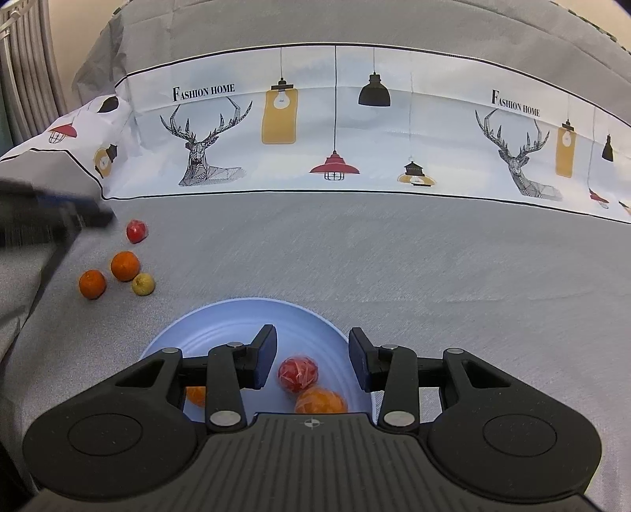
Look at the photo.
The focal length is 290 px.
Camera distance of the blue plate at <221, 327>? Round it. Reply in plain English.
Maybe 27 centimetres.
How much distance separates the camera from the red fruit at <137, 231>? Round it. Reply in plain English.
Somewhere near 37 centimetres.
What's the depth of pixel <502, 384> in this frame? Round it. Reply in plain English.
7 centimetres or so.
The yellow fruit at <143, 284> — depth? Round it. Reply in plain English.
Roughly 30 centimetres.
Checking: how far is pixel <547, 187> from my camera right now? Round it. Reply in plain English.
I'd say 45 centimetres.
Which of these two is further from the camera: pixel <459, 396>, pixel <127, 340>? Reply in plain English.
Looks like pixel <127, 340>.
